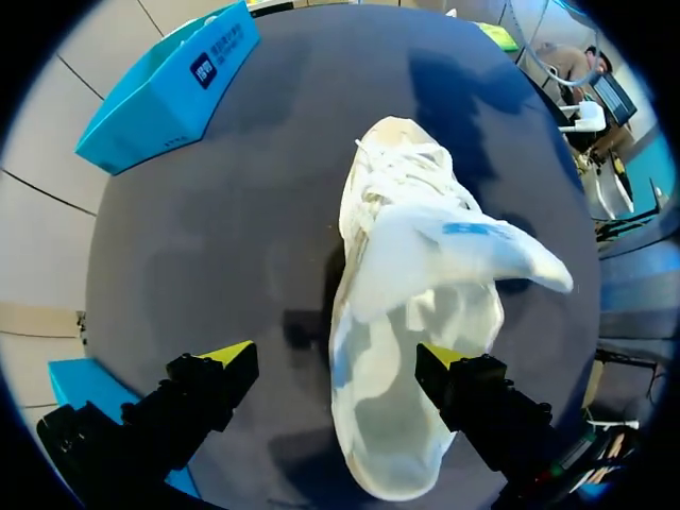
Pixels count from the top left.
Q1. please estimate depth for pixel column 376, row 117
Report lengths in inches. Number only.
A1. 9.2

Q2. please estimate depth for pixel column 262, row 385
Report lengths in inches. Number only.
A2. 7.5

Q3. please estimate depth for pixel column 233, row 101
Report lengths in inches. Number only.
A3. 10.5

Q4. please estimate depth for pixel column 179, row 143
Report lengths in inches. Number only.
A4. 9.9

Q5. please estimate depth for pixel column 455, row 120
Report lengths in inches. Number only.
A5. 8.9

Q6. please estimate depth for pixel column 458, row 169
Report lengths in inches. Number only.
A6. 8.4

